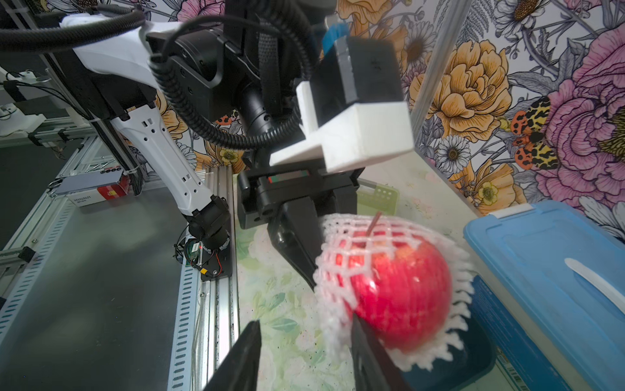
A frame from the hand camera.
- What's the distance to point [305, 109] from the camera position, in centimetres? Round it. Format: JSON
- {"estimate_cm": 11}
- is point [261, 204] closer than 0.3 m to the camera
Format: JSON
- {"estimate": true}
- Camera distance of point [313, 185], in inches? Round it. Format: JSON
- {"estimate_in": 7}
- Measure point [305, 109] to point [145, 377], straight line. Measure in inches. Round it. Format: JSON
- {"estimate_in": 21}
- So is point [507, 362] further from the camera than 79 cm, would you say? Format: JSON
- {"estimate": false}
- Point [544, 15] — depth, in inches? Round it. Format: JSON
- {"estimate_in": 19}
